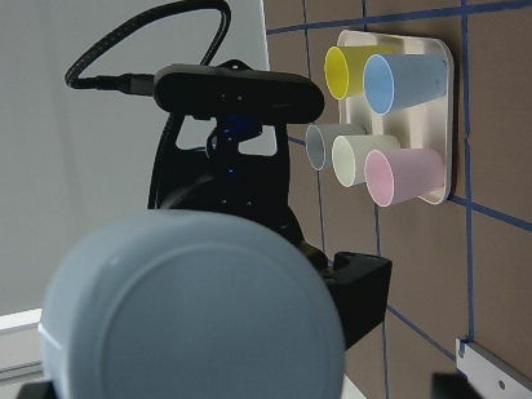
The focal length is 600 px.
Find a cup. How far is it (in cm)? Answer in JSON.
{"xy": [399, 80], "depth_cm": 72.3}
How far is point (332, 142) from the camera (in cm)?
96.6
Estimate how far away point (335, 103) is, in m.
1.085
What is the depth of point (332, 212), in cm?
118.7
